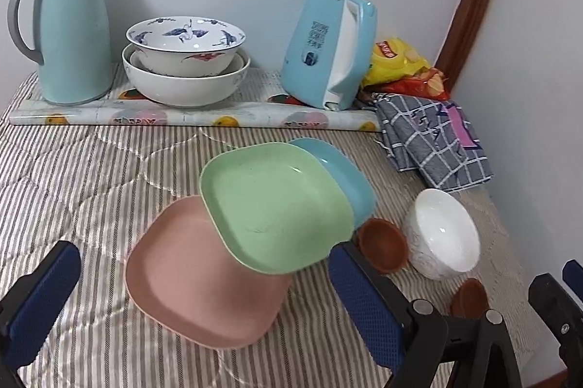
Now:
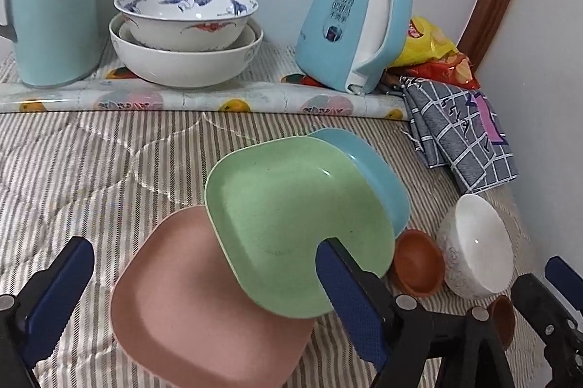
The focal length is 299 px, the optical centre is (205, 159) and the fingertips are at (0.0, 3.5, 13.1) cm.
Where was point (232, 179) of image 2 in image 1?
[221, 176]
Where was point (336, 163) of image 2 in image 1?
[306, 163]
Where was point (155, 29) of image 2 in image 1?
[160, 58]
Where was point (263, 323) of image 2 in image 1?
[248, 287]
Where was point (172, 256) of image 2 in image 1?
[174, 236]
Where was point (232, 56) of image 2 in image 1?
[223, 81]
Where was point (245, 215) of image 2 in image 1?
[232, 203]
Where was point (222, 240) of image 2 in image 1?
[215, 222]
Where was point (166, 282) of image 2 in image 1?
[169, 256]
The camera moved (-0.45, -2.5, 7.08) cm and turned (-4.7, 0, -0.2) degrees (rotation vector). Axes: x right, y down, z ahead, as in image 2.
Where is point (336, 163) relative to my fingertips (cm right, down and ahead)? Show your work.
Match in image 1: (306, 163)
Lens distortion: too large to triangulate
Depth by eye ≈ 24.9 cm
Right of the camera ≈ 11.7 cm
Down from the camera ≈ 0.4 cm
From the fingertips = (right, down, depth) − fingertips = (11.7, 0.4, 24.9) − (0.0, 3.5, 13.1) = (11.7, -3.1, 11.8) cm
Between the fingers? no
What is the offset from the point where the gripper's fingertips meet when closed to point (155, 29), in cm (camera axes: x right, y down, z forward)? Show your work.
Match in image 1: (160, 58)
Lens distortion: small
Without the rotation = (160, 58) rotated by (4.7, 0, 0.2) degrees = (159, 30)
Shift in x = 159 − 155 = 4 px, too small to triangulate
Depth by eye ≈ 29.5 cm
Right of the camera ≈ -5.3 cm
Down from the camera ≈ -13.9 cm
From the fingertips = (right, down, depth) − fingertips = (-5.3, -13.9, 29.5) − (0.0, 3.5, 13.1) = (-5.3, -17.4, 16.4) cm
Between the fingers? no
